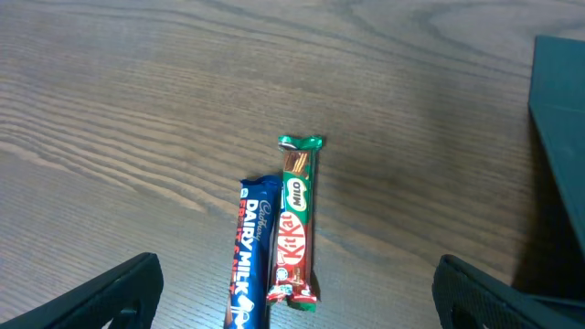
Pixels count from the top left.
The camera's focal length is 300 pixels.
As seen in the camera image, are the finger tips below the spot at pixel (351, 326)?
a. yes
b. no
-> b
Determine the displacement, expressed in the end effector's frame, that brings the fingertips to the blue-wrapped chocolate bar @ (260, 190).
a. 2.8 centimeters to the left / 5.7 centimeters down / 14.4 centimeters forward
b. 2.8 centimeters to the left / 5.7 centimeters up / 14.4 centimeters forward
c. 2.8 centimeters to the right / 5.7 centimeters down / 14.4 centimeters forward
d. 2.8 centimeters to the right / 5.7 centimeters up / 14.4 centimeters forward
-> a
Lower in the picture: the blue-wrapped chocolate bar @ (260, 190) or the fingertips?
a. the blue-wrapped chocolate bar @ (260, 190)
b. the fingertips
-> b
